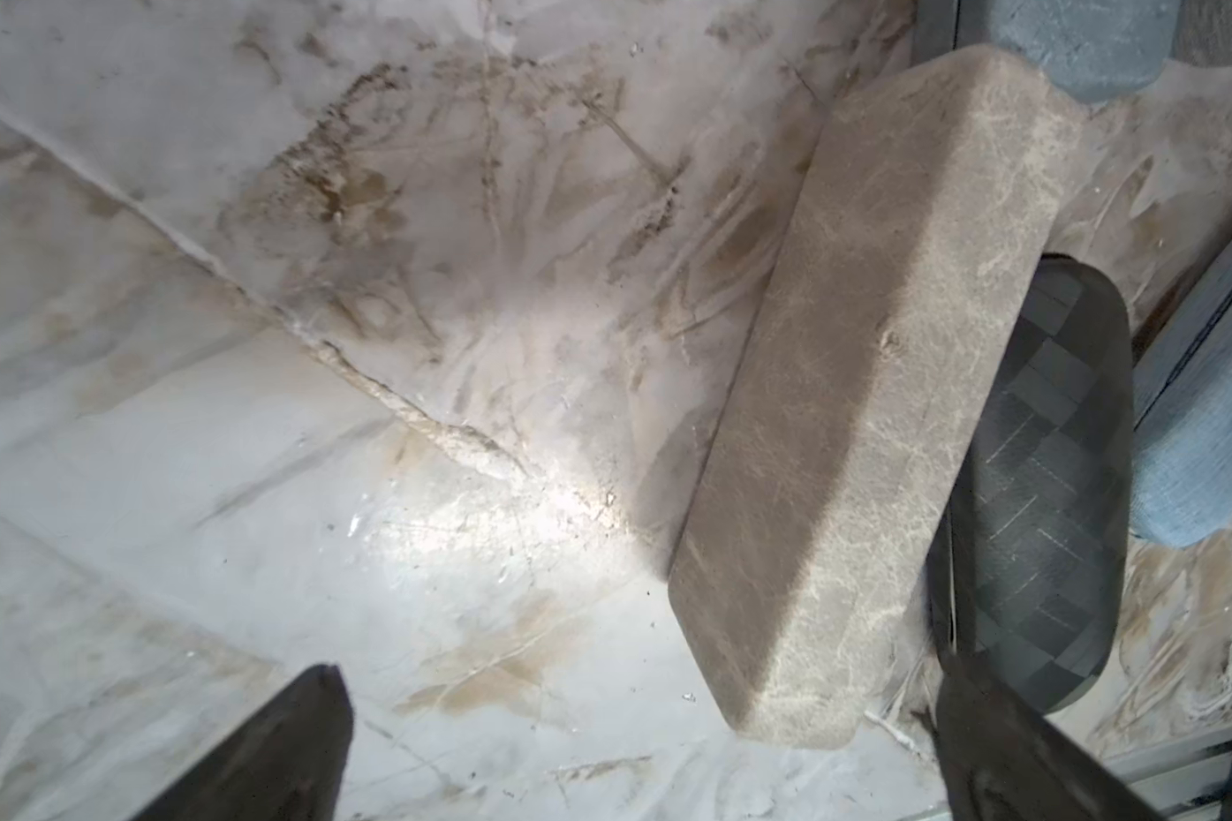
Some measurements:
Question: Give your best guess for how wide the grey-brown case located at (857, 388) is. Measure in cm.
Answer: It's about 6.4 cm across.

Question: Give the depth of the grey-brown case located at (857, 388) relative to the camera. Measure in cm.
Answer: Close to 13.5 cm.

